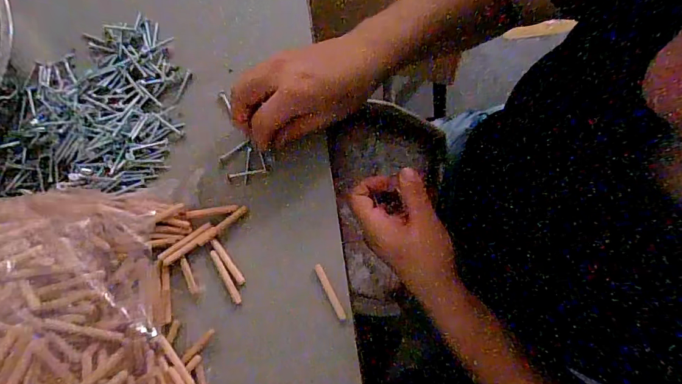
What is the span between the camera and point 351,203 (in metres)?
0.35

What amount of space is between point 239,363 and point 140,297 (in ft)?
0.31

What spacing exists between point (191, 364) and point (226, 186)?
14.6cm

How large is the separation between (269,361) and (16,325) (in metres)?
0.17

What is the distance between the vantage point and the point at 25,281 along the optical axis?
269 mm

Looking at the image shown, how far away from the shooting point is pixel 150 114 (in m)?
0.37

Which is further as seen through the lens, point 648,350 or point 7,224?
point 648,350

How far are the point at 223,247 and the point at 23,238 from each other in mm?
139

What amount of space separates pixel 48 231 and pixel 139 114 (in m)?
0.13

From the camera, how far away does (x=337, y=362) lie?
327mm

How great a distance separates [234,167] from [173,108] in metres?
0.09

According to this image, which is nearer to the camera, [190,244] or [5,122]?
[190,244]

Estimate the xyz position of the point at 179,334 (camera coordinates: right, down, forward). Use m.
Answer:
(-0.128, 0.113, 0.314)

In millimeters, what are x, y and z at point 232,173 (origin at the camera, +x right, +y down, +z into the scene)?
(-97, -17, 354)

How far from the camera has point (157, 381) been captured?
299 millimetres

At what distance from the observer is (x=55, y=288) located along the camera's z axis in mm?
275

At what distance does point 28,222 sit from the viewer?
291 mm

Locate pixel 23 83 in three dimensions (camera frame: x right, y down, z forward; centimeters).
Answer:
(-30.2, -10.3, 37.6)

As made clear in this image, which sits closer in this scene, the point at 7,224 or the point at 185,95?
the point at 7,224

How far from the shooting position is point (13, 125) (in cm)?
36.6

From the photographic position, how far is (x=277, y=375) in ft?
1.05
